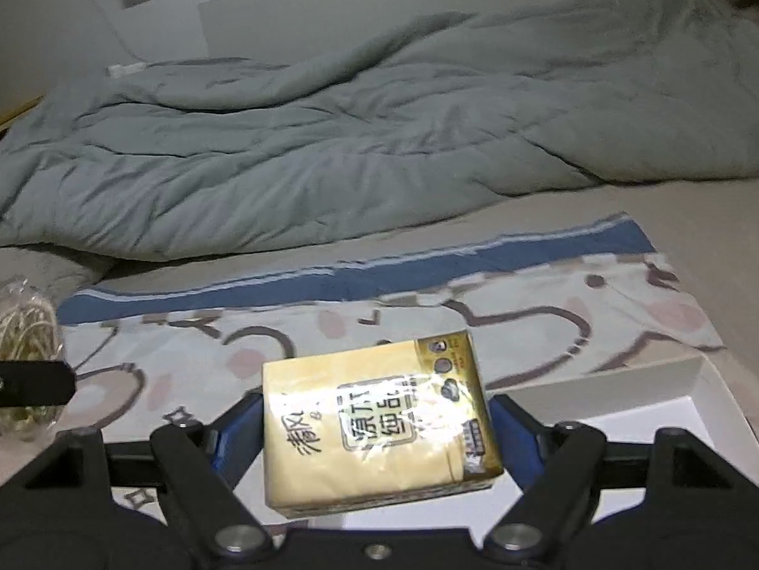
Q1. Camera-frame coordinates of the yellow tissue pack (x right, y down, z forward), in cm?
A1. (-0.1, 3.7, 12.2)

